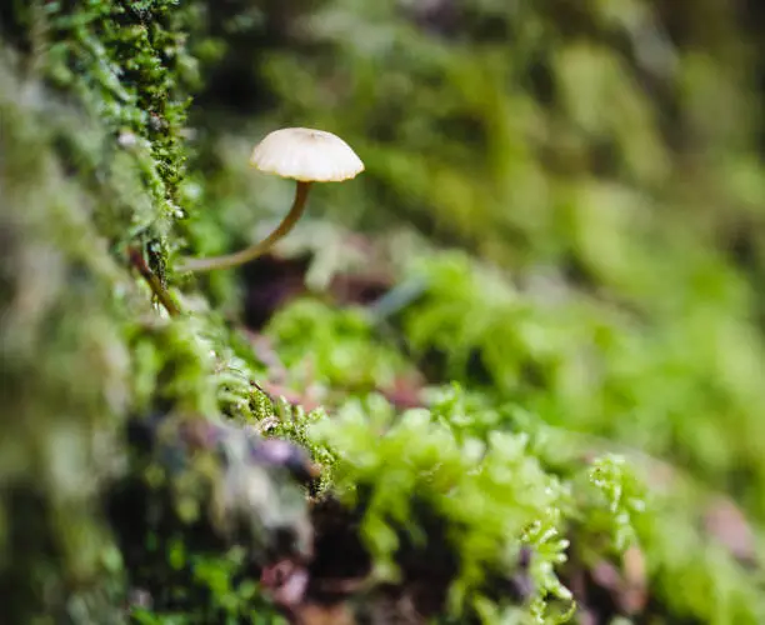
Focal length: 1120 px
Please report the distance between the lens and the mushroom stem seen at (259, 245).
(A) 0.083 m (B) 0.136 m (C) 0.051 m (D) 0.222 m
(B) 0.136 m
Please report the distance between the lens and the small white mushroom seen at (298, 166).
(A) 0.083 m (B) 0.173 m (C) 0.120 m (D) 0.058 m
(C) 0.120 m
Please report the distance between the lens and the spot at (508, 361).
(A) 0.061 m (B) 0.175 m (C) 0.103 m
(B) 0.175 m
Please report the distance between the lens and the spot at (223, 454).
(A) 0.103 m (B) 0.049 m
(A) 0.103 m
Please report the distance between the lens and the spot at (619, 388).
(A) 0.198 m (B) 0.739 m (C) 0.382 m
(A) 0.198 m
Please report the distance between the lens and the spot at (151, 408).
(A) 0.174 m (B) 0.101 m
(B) 0.101 m
